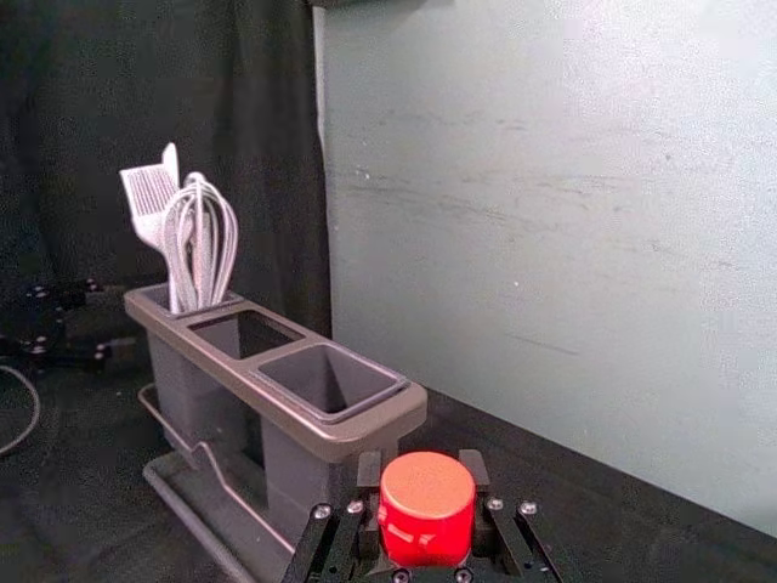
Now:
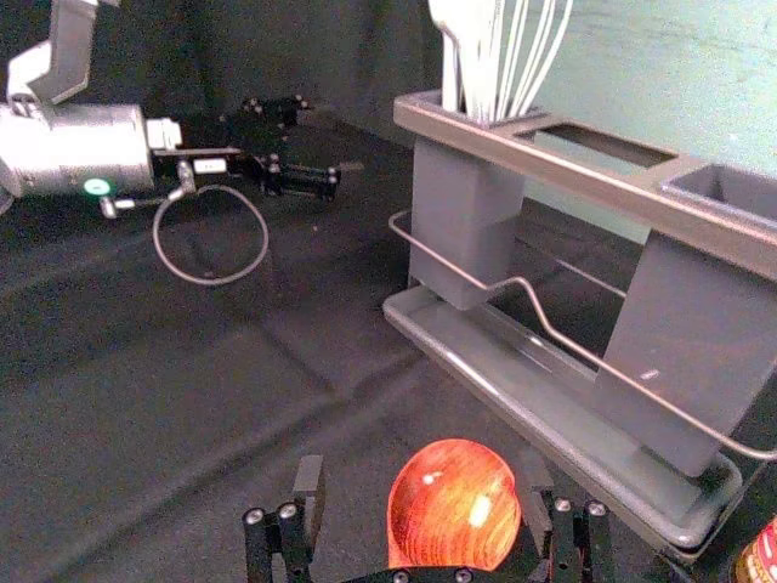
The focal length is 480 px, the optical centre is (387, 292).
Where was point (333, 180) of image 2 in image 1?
[99, 356]
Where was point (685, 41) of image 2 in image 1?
[467, 212]
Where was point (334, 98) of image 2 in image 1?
hidden
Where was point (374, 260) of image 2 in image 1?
hidden
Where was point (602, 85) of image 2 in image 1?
[417, 244]
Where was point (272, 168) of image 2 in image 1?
[36, 349]
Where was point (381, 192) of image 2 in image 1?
hidden
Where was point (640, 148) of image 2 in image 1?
[292, 330]
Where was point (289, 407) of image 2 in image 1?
out of view
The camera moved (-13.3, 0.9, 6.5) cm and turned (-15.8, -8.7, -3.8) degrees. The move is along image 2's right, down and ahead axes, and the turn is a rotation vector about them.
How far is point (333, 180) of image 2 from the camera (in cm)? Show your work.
In image 1: (99, 356)
Lens distortion: small
Without the rotation = (99, 356) rotated by (15.8, 8.7, 3.8) degrees = (190, 207)
Parallax in x = 190 - 333 = -143 px
Pixels from centre = 190 - 387 = -197 px
Depth = (focal length · move right - pixels from centre · move ahead) / parallax = (480 · (-13.3) - (-197) · 6.5) / (-143) = (-6384 - (-1280.5)) / (-143) = -5103.5 / (-143) = 35.7 cm
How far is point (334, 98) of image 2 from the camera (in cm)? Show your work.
In image 1: hidden, so can't triangulate
Depth by eye ≈ 84.0 cm
